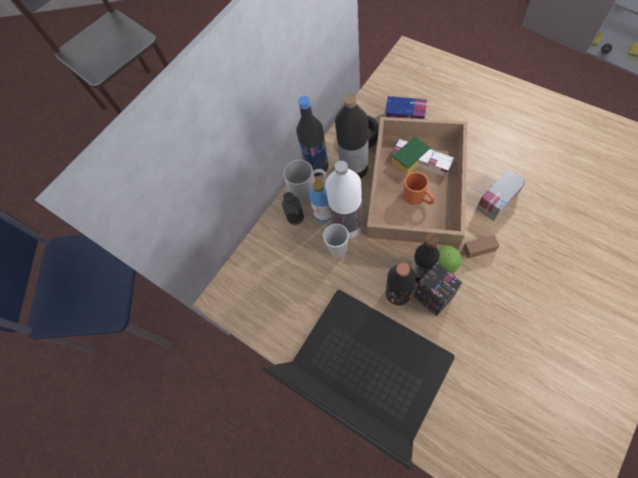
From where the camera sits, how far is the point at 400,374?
3.534ft

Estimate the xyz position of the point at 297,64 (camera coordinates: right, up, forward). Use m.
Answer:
(-0.071, 0.588, 1.445)

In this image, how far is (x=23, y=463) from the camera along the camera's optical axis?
194.1 cm

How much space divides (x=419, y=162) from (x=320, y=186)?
0.349m

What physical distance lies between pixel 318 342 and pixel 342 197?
386 mm

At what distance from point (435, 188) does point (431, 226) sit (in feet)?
0.425

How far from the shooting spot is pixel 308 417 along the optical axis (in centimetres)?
189.3

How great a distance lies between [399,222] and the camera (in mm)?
1260

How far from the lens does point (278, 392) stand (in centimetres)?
194.9

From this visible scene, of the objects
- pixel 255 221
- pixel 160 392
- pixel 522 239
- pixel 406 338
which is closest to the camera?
pixel 406 338

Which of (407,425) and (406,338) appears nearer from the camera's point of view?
(407,425)

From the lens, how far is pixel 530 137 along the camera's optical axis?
1.335 metres

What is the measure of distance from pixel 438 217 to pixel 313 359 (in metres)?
0.540

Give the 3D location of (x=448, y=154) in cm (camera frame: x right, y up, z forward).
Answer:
(40.3, 26.1, 133.7)

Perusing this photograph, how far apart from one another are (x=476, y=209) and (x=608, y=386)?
54.6 cm

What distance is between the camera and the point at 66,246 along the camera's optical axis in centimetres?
184.8

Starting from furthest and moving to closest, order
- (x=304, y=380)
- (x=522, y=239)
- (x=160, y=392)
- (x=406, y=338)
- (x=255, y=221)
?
(x=160, y=392), (x=255, y=221), (x=522, y=239), (x=406, y=338), (x=304, y=380)

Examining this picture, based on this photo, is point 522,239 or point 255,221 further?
point 255,221

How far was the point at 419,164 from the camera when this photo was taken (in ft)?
4.315

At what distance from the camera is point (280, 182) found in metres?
1.758

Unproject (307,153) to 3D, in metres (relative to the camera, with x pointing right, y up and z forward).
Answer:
(-0.034, 0.249, 1.253)

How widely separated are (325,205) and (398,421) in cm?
58.5
